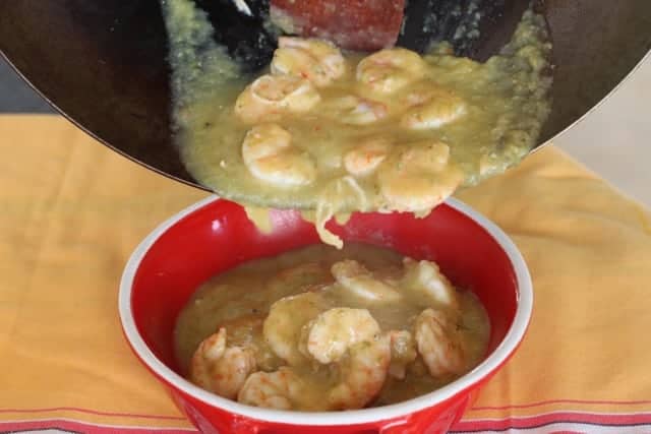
Prompt: I wonder if the surface at x=166, y=312 is further away from the camera than the bowl rim.
Response: Yes

Prompt: Quick one: depth of the shrimp at x=358, y=352? (in cm) Reply in plain English.
Response: Approximately 59.3 cm.

Prompt: If I drew a straight line from the bowl rim at x=344, y=415 to the cooked shrimp at x=276, y=98, how long would it be? (in cm) Reply in plain English.
Response: Roughly 14.6 cm.

Prompt: does the cooked shrimp at x=276, y=98 sit further than 90 cm away from the lens
Response: No

Prompt: How far does the shrimp at x=358, y=352 sit from the surface at x=166, y=312? (in cm) Reply in plain English.
Response: That's roughly 11.4 cm.

Prompt: what's the real distance the surface at x=623, y=57 to the surface at x=512, y=38
(in cm) Reply in plain English.
Response: That's roughly 7.8 cm.

Prompt: How far is the surface at x=511, y=270 from me, looking through this camera? (in cm) Reply in plain English.
Response: Roughly 63.3 cm.

